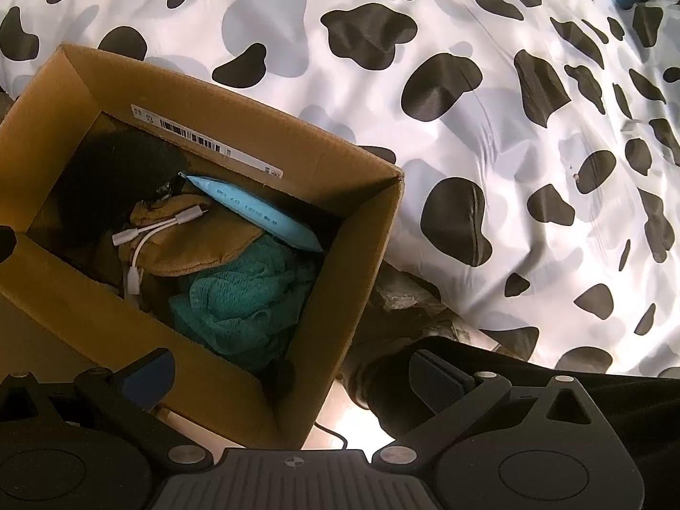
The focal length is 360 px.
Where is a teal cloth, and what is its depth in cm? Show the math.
Pixel: (241, 308)
Endpoints: (212, 351), (275, 240)
Size in pixels = sqrt((275 - 212)^2 + (351 - 240)^2) = 128 px
Actual size ≈ 8.9 cm
Depth = focal length * actual size / size in pixels = 360 * 8.9 / 128 = 25.0 cm
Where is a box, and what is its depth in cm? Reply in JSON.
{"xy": [281, 156], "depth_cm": 21.9}
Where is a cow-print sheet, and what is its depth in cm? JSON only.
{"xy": [476, 58], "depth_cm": 22.7}
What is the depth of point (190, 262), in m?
0.244
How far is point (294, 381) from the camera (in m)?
0.202
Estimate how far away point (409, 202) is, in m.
0.251
